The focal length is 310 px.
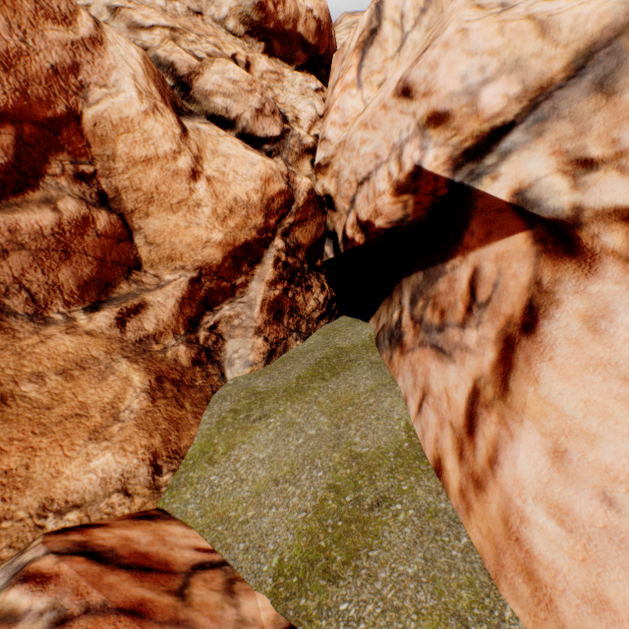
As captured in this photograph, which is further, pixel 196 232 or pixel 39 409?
pixel 196 232

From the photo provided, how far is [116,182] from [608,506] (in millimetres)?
8387

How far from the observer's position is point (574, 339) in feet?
10.7

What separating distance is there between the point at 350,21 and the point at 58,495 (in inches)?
1458

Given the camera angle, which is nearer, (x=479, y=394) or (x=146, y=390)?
(x=479, y=394)

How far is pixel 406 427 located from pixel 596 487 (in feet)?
11.2

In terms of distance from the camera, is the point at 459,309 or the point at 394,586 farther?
the point at 459,309

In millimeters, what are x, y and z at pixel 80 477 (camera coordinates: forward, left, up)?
(4930, 3674, -2550)

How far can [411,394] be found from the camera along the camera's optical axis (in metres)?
6.52

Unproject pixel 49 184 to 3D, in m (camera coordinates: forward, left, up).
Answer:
(5.41, 4.56, 2.24)

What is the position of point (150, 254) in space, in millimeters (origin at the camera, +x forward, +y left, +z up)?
(6910, 3595, 1328)

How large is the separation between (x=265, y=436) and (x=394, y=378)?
10.7 feet

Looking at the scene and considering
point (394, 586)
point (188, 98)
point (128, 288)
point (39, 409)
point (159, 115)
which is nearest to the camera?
point (394, 586)

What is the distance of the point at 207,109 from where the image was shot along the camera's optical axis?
7531 mm

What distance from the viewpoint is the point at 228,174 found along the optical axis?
6.85 meters

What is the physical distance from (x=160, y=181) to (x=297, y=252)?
379 cm

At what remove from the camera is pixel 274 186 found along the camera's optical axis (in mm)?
7355

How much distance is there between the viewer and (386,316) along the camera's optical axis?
8992 mm

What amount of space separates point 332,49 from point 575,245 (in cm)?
1146

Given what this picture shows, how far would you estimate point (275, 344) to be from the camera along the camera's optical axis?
936cm

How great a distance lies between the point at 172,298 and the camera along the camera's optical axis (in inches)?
284

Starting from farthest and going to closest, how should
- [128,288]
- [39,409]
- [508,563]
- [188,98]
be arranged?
[188,98], [128,288], [39,409], [508,563]

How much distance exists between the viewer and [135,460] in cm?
557
